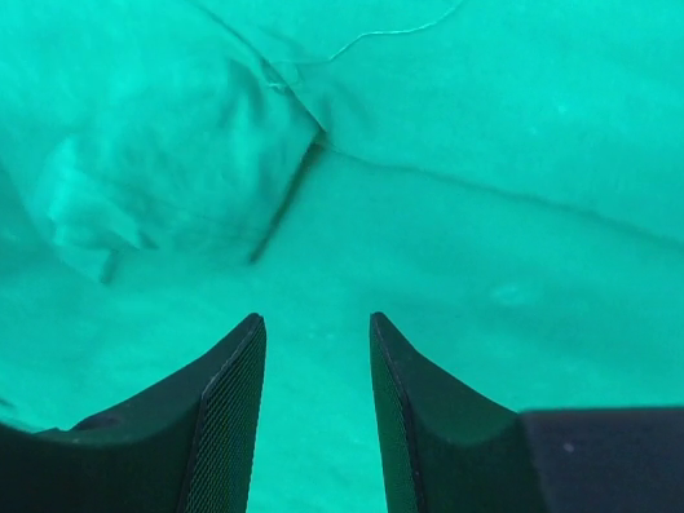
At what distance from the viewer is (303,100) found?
19.1 centimetres

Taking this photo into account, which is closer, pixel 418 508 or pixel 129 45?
pixel 418 508

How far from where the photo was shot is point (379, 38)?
18.5cm

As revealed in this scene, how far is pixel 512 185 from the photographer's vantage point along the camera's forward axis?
0.184 meters

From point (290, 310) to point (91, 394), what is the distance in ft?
0.424

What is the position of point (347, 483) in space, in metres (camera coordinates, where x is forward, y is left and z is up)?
(0.235, -0.002, -0.105)

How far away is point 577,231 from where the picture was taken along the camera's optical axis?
0.182 metres

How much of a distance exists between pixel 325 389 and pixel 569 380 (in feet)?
0.329

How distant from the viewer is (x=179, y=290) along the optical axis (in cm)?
23.6

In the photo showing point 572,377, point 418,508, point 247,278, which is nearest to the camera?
point 418,508

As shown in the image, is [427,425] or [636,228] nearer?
[427,425]

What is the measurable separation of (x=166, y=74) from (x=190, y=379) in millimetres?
156

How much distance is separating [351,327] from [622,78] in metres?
0.134

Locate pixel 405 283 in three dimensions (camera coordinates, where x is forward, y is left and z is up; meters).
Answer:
(0.205, -0.025, -0.011)

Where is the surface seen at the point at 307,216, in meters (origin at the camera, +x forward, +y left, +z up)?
(0.210, 0.014, 0.016)

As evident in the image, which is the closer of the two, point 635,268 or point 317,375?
point 635,268

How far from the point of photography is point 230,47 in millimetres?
197

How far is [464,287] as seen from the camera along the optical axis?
0.652ft

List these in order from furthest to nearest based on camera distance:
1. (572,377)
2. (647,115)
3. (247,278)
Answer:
(247,278), (572,377), (647,115)

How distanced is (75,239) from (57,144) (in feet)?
0.202

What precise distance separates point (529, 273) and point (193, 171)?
130 millimetres

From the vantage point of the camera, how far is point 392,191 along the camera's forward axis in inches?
7.80

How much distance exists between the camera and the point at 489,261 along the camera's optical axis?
194 millimetres
